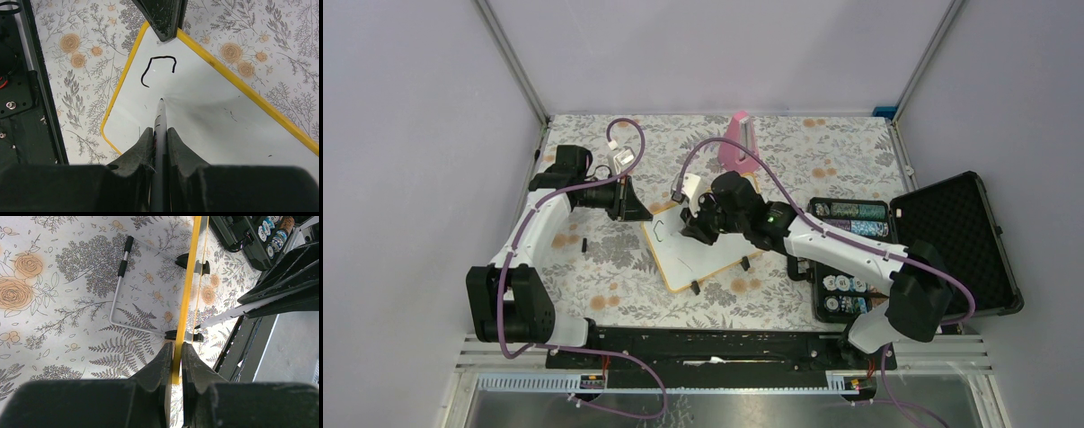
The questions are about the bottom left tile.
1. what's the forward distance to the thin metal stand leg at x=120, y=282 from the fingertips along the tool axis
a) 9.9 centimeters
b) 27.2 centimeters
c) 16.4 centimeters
c
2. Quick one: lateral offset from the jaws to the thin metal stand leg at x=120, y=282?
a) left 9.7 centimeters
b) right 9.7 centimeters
a
